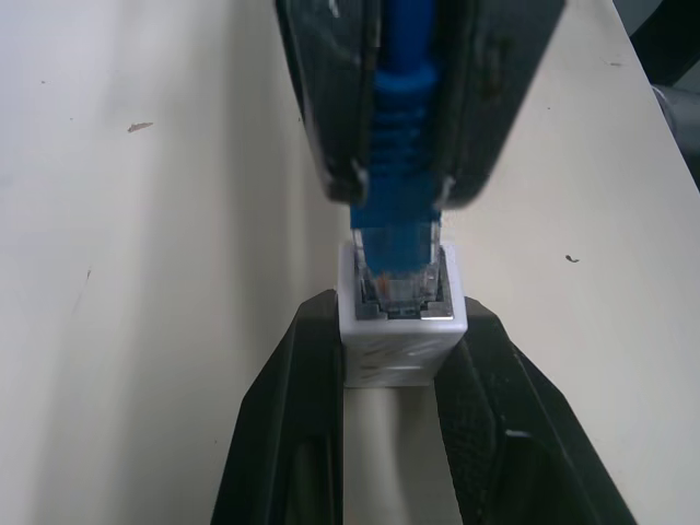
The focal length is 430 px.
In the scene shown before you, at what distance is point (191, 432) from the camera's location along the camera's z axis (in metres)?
0.09

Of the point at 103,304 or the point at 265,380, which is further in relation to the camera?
the point at 103,304

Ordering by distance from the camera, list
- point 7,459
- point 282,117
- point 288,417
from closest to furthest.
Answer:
point 288,417 → point 7,459 → point 282,117

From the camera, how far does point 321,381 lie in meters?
0.06

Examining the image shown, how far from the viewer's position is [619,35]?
6.30 inches

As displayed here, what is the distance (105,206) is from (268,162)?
4.5 centimetres

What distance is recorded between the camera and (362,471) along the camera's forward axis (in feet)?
0.29

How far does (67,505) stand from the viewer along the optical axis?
3.35 inches

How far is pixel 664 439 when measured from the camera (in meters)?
0.10

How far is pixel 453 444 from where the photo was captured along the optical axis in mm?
74

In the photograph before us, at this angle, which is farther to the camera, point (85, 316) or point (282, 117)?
point (282, 117)

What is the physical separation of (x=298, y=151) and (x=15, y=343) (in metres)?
0.09

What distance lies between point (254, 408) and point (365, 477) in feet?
0.12

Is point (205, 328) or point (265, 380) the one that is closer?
point (265, 380)

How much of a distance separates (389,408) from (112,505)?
59mm

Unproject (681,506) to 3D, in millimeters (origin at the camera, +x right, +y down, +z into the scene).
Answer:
(69, 51, 89)

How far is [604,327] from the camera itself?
106 millimetres

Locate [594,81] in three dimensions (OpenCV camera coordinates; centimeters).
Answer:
(8.5, -6.4, 14.8)

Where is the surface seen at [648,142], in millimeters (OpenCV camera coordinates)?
(95, -39, 136)

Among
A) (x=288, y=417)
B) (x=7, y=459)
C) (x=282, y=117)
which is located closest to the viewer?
(x=288, y=417)

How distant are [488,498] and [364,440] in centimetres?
3.3

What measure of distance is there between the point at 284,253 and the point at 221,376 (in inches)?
1.33

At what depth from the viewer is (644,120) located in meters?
0.14
